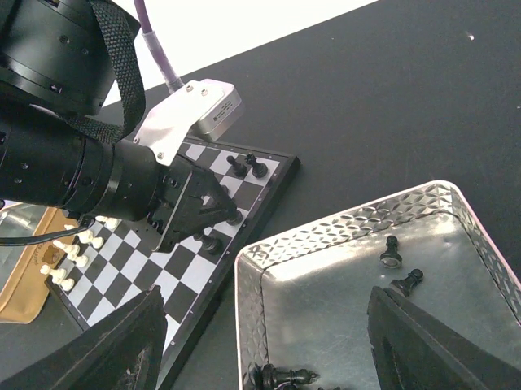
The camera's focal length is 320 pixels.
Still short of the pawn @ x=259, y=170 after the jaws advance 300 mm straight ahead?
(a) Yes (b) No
b
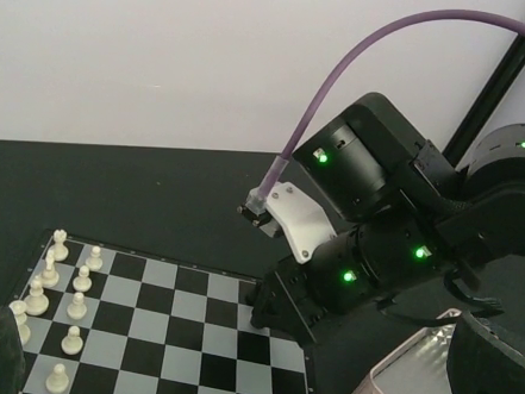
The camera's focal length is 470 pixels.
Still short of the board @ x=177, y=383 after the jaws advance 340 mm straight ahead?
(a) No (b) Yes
a
